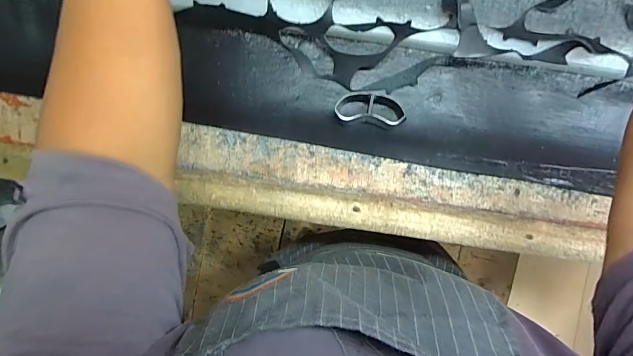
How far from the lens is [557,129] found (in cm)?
46.9

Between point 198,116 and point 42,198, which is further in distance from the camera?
point 198,116

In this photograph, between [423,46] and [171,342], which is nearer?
[171,342]

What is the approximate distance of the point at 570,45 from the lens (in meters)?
0.426

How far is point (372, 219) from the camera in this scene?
1.422 feet

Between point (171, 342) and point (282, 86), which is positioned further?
point (282, 86)

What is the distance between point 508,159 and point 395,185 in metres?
0.142

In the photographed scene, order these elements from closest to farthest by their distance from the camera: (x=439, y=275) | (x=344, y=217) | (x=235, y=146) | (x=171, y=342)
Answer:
(x=171, y=342) → (x=439, y=275) → (x=344, y=217) → (x=235, y=146)

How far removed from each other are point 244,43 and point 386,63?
0.185m

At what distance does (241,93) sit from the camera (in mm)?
486

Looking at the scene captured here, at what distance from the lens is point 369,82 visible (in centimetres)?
48.1

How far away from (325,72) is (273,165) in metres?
0.138

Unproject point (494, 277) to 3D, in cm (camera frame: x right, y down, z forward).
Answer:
(65.8, 36.5, 137.5)

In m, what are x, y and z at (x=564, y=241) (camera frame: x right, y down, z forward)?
(0.286, 0.074, 0.429)

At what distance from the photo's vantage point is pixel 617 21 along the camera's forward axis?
0.431 meters

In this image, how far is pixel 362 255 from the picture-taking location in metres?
0.379

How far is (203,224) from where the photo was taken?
4.519 ft

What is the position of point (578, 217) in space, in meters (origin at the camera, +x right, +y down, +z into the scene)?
(0.324, 0.048, 0.458)

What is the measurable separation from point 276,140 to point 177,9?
196 mm

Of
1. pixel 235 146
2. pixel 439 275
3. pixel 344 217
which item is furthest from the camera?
pixel 235 146

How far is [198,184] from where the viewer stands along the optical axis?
0.440 metres

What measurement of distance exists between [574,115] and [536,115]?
48mm

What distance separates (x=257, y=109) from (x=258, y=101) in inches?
0.43
